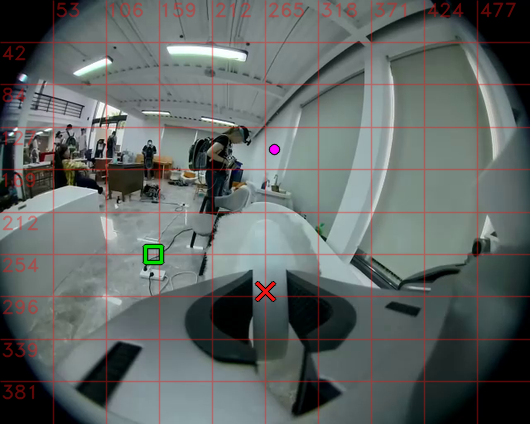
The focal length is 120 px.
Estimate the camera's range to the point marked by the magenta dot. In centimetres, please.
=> 248 centimeters
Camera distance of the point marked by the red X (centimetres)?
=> 9 centimeters
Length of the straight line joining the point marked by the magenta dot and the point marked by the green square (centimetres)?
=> 265 centimeters
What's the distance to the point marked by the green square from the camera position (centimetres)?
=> 95 centimeters
